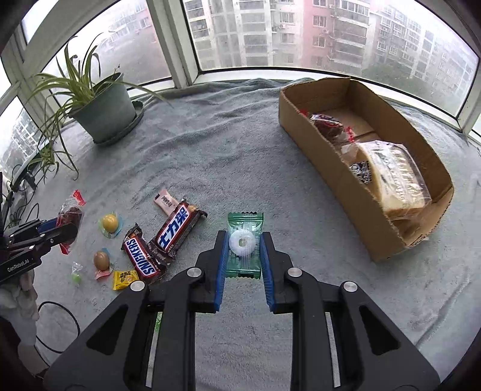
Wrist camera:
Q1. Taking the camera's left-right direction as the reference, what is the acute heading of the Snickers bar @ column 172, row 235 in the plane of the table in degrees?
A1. 51

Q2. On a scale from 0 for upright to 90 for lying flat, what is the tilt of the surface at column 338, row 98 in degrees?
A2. 11

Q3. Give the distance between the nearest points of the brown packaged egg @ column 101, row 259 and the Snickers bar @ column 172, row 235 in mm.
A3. 73

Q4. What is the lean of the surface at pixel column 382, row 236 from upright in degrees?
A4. 3

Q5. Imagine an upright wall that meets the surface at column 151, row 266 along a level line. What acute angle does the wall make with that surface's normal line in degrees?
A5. 21

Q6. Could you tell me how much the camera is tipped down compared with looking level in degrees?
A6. 60

